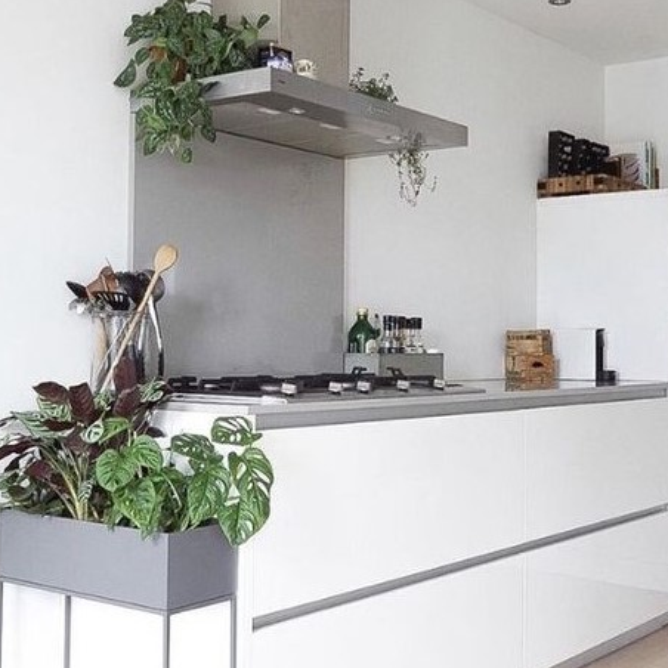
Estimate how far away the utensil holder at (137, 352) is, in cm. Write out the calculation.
Opposite edges: (127, 311), (127, 383)
Real span ~ 17.8 cm
Span in the image = 383 - 311 = 72 px
Focal length ~ 1130 px
Distance from the camera = focal length * real span / span in the image = 1130 * 17.8 / 72 = 279.4 cm
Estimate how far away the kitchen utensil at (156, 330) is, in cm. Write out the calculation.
Opposite edges: (156, 287), (158, 379)
Real span ~ 23.2 cm
Span in the image = sqrt((158 - 156)**2 + (379 - 287)**2) = 92 px
Distance from the camera = focal length * real span / span in the image = 1130 * 23.2 / 92 = 285.0 cm
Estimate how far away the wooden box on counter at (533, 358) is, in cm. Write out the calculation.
Opposite edges: (529, 329), (529, 388)
Real span ~ 23.2 cm
Span in the image = 388 - 329 = 59 px
Distance from the camera = focal length * real span / span in the image = 1130 * 23.2 / 59 = 444.3 cm
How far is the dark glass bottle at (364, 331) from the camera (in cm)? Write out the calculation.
Opposite edges: (362, 309), (362, 353)
Real span ~ 14.5 cm
Span in the image = 353 - 309 = 44 px
Distance from the camera = focal length * real span / span in the image = 1130 * 14.5 / 44 = 372.4 cm
